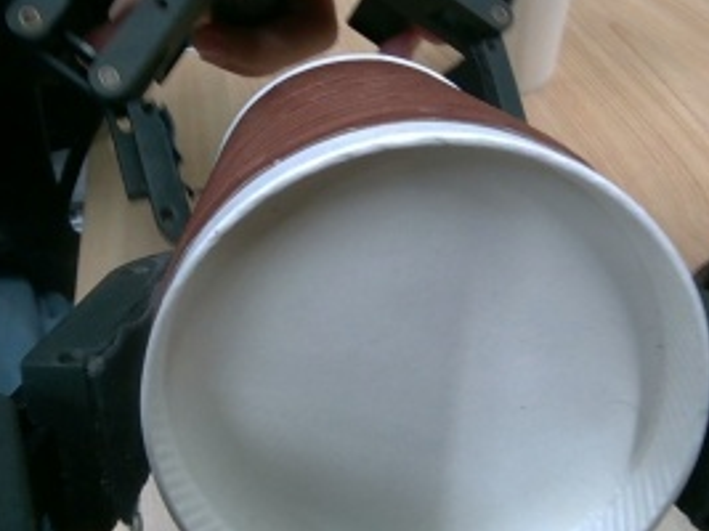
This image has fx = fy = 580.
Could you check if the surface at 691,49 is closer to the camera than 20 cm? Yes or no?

no

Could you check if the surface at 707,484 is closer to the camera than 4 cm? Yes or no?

no

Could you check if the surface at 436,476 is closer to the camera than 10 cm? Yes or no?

yes

